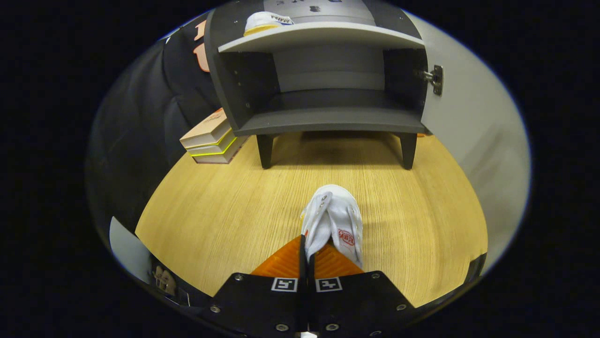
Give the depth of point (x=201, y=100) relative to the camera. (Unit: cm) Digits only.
69.4

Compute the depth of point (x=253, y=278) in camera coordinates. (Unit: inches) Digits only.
2.6

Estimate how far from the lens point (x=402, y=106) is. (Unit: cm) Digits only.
25.8

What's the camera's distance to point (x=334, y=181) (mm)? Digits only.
292

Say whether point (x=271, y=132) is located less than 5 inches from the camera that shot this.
No

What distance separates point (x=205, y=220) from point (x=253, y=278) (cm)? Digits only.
27.7

